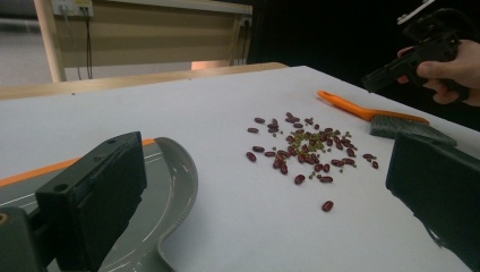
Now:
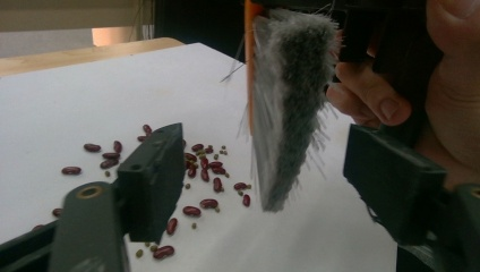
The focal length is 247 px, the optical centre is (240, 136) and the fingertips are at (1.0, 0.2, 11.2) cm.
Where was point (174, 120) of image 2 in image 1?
[307, 113]
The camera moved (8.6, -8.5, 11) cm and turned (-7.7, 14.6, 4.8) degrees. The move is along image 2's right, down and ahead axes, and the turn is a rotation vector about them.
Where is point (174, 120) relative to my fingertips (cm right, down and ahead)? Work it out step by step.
In image 1: (307, 113)
Lens distortion: small
Corrected for the turn = (307, 113) rotated by (7.7, -14.6, -4.8) degrees = (240, 77)
Shift in x = 240 - 174 = 66 px
Pixels from centre = 240 - 240 = 0 px
Depth = (focal length · move right - pixels from centre · move ahead) / shift = (247 · 8.6 - 0 · 11) / 66 = (2124.2 - 0) / 66 = 2124.2 / 66 = 32.2 cm
Right of the camera = (x - centre x) · depth / focal length = (174 - 240) · 32.2 / 247 = -8.6 cm
Down from the camera = (y - centre y) · depth / focal length = (120 - 136) · 32.2 / 247 = -2.1 cm
From the fingertips = (right, down, depth) - fingertips = (-8.6, -2.1, 32.2) - (1.0, 0.2, 11.2) = (-9.6, -2.3, 21.0) cm
Would closing now pinch that exact spot? no
